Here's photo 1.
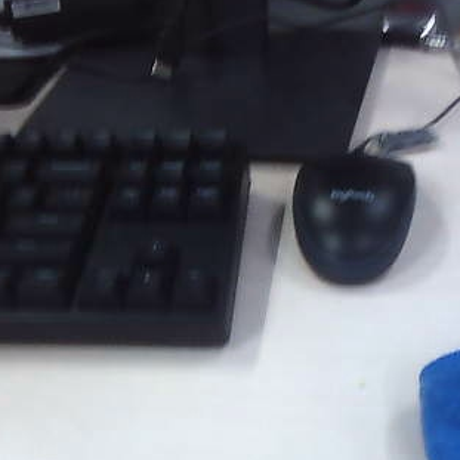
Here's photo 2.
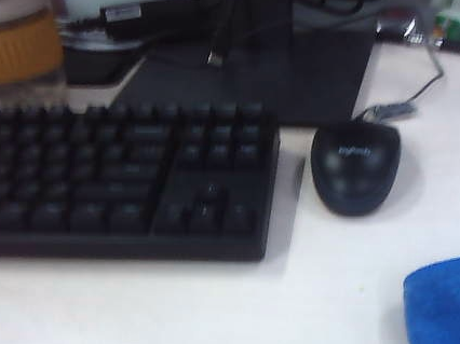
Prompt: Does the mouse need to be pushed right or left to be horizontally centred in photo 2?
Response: Left.

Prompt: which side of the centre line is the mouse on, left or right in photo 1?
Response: Right.

